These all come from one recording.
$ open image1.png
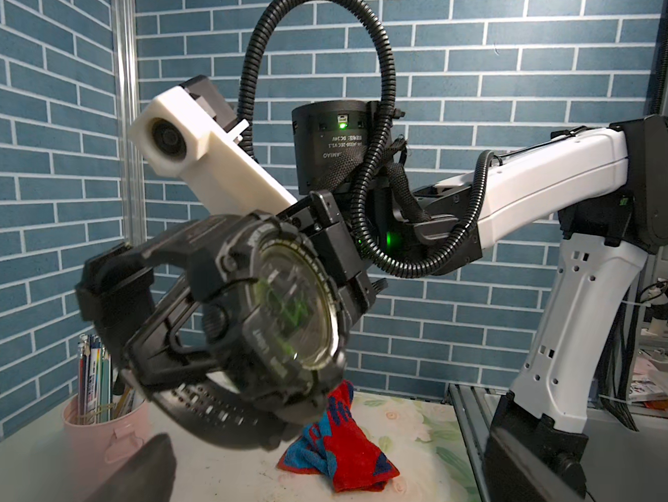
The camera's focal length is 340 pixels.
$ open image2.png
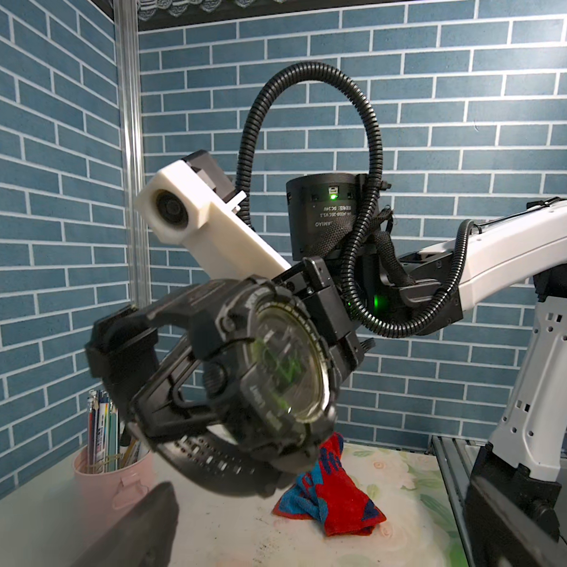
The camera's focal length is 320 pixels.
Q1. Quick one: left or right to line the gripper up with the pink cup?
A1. left

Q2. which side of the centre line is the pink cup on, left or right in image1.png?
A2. left

